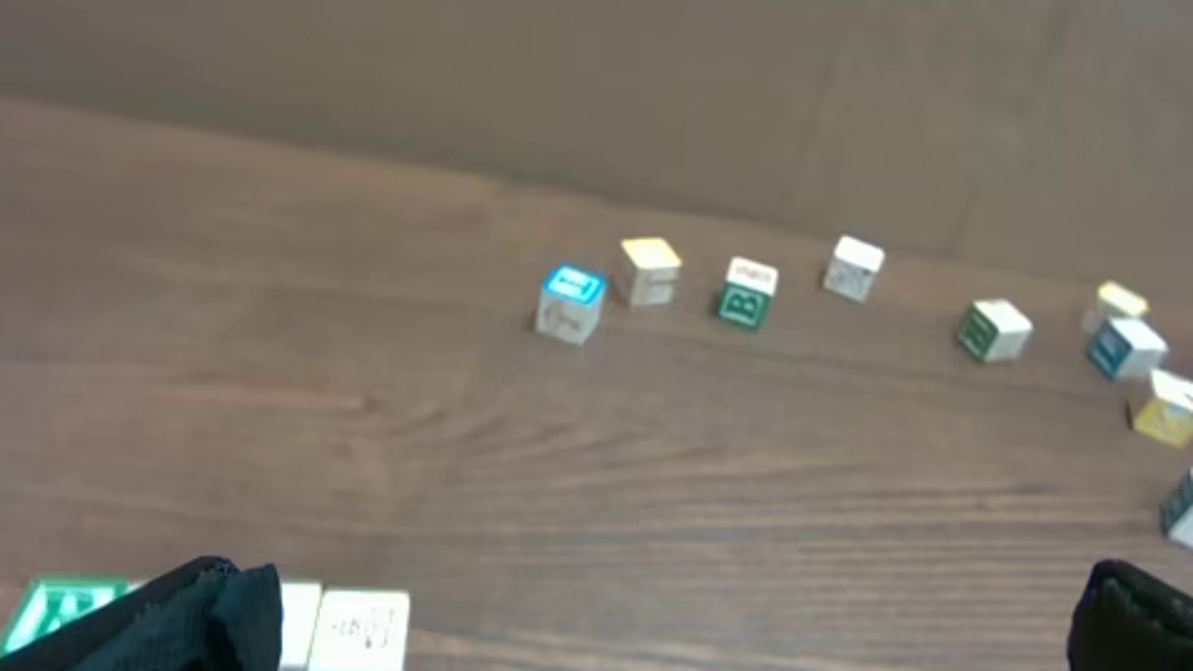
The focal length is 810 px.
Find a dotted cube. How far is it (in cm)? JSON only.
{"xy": [752, 278], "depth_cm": 50.8}
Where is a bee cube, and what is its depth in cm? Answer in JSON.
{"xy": [997, 330], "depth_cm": 52.3}
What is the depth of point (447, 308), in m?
0.473
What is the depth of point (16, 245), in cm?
44.1
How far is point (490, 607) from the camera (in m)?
0.323
